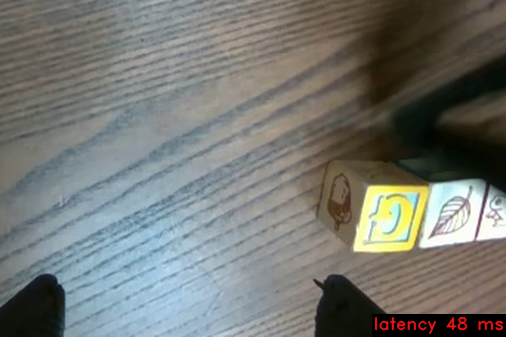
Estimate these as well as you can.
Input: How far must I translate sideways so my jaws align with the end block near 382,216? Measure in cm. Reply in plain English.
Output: It comes to 8.1 cm to the right.
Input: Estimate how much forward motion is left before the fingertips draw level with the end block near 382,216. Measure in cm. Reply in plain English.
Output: Approximately 8.8 cm.
